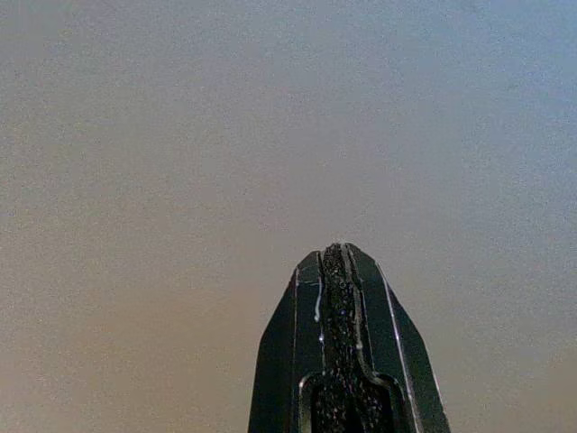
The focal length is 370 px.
Under 4 centimetres from the camera, the spot at (289,358)? True or false?
Answer: false
Under 10 centimetres from the camera, the spot at (310,419)? True or false?
Answer: true
Under 13 centimetres from the camera, the spot at (270,370)? True or false?
Answer: true
Under 3 centimetres from the camera, the spot at (356,352)? True or false?
Answer: false
Under 4 centimetres from the camera, the spot at (359,297)? True or false?
Answer: false
